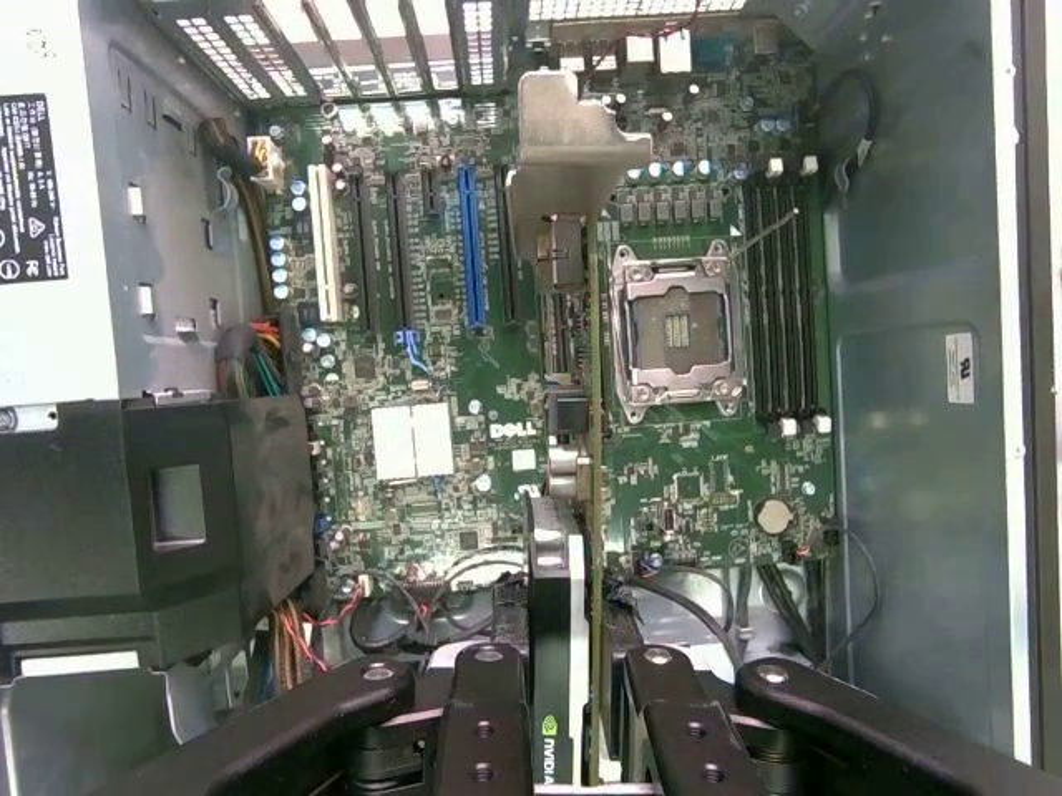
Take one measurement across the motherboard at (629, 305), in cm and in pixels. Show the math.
Actual size: about 31.0 cm
Edges: (295, 332), (823, 290)
Size in the image = sqrt((823 - 295)^2 + (332 - 290)^2) = 530 px
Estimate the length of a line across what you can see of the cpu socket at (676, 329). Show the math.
Actual size: about 8.3 cm
Edges: (673, 260), (681, 402)
Size in the image = sqrt((681 - 673)^2 + (402 - 260)^2) = 142 px
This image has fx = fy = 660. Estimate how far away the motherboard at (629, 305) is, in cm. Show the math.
Distance = focal length * actual size / size in the image = 660 * 31.0 / 530 = 38.6 cm
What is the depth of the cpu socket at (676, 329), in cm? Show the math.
Distance = focal length * actual size / size in the image = 660 * 8.3 / 142 = 38.6 cm
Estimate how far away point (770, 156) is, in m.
0.381
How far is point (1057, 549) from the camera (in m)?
0.243
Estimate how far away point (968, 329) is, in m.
0.270
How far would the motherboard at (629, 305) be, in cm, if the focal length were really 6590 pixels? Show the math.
Distance = focal length * actual size / size in the image = 6590 * 31.0 / 530 = 385.5 cm
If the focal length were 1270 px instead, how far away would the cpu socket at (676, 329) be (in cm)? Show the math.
Distance = focal length * actual size / size in the image = 1270 * 8.3 / 142 = 74.2 cm
